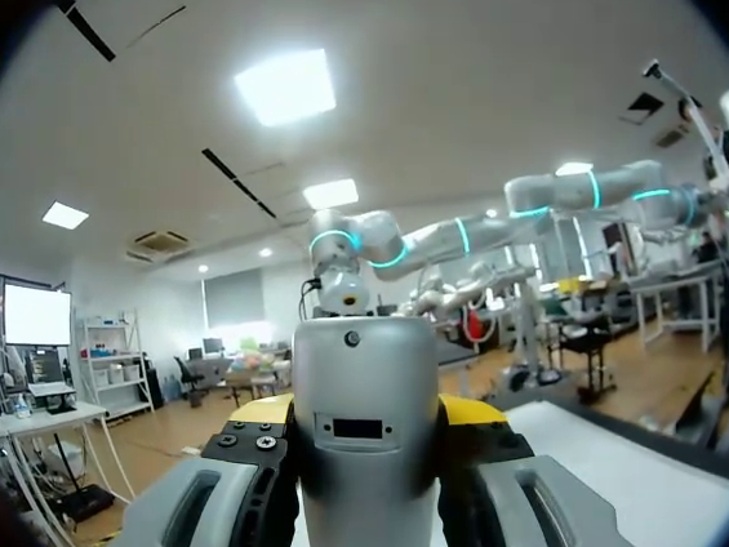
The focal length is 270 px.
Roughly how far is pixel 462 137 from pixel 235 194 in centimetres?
252.9

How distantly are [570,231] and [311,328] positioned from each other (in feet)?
18.075

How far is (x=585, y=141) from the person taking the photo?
92.55 inches

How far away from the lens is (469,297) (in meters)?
1.564

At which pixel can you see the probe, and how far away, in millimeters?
(367, 452), 72 millimeters

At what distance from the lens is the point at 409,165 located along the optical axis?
2.962m

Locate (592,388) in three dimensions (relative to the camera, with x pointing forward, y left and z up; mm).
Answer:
(1569, -1950, -978)

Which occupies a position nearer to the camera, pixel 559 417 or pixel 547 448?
pixel 547 448

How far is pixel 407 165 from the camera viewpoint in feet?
9.683

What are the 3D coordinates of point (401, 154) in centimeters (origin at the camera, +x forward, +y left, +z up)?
(268.7, -38.8, 126.7)

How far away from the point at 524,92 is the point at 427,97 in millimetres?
923

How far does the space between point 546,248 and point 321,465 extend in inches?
206.82

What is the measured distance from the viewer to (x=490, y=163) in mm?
3005

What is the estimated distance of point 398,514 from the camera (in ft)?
0.218

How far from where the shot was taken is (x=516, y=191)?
1.858 ft

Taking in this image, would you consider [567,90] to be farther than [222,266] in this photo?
No

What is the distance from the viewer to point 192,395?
3.604 m
